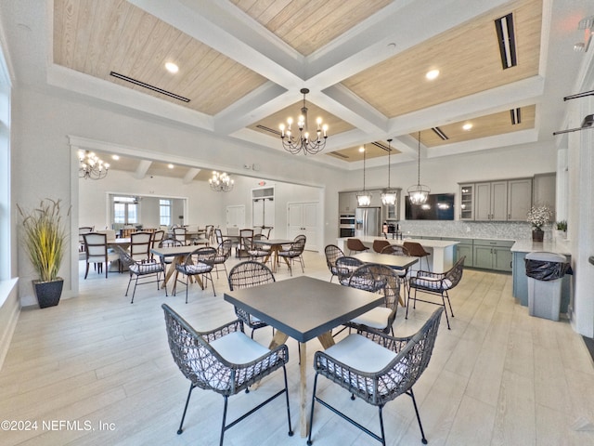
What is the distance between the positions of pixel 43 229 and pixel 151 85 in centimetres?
257

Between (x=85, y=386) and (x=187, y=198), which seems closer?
(x=85, y=386)

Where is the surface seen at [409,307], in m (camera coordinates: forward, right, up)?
(3.78, 1.71, -1.28)

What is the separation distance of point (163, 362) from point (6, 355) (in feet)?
4.96

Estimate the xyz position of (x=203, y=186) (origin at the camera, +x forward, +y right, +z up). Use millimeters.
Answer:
(12484, -4686, 1842)

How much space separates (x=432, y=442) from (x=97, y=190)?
1192 cm

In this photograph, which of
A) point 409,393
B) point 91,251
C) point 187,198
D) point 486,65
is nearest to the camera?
point 409,393

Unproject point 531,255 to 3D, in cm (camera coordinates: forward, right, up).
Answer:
(328, 309, -42)

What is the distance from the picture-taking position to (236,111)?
446cm

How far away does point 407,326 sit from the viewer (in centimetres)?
309

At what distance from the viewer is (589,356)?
7.88ft

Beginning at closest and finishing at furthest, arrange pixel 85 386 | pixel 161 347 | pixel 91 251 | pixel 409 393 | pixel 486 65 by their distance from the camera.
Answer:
pixel 409 393 → pixel 85 386 → pixel 161 347 → pixel 486 65 → pixel 91 251

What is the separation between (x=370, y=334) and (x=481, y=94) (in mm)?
4128

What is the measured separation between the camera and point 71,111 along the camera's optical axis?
12.6 feet

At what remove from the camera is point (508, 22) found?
2.45 metres

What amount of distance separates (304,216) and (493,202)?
5.77 meters

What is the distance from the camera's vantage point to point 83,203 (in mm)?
9188

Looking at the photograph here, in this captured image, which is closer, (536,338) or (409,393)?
(409,393)

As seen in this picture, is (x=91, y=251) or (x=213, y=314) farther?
(x=91, y=251)

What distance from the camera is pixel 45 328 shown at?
2910 millimetres

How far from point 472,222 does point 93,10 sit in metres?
8.24

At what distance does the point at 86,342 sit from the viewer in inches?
103

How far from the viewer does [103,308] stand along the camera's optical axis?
3.57 metres
